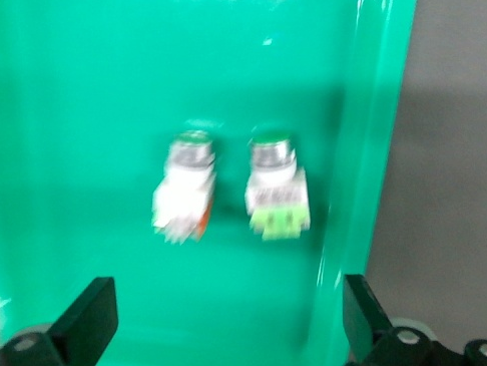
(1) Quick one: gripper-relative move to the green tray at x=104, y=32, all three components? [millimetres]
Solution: To get to the green tray: 85 mm to the left, 132 mm up and 92 mm forward.
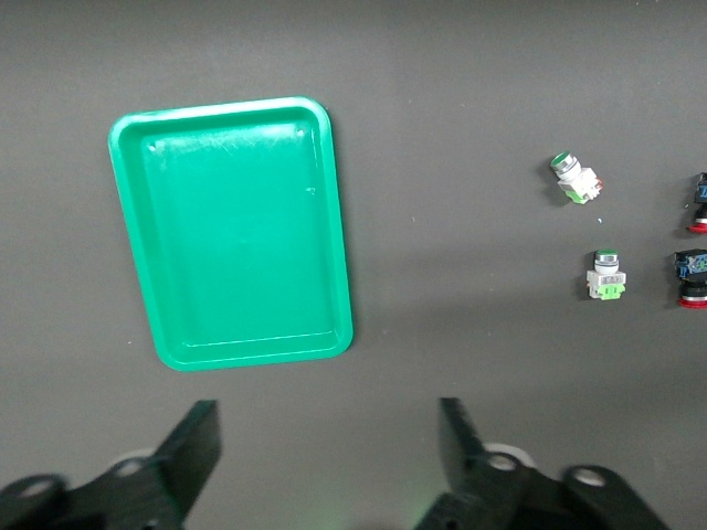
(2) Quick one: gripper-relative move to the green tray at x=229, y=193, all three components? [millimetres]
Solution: To get to the green tray: 154 mm to the left, 125 mm up and 394 mm forward.
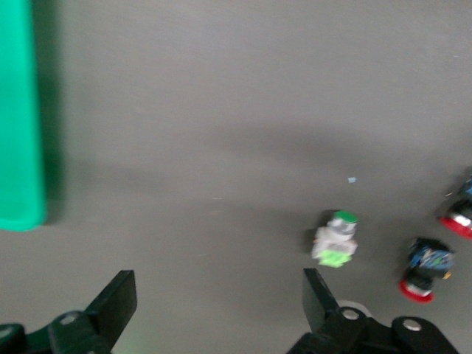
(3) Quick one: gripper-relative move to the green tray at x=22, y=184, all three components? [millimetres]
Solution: To get to the green tray: 253 mm to the left, 41 mm up and 184 mm forward.
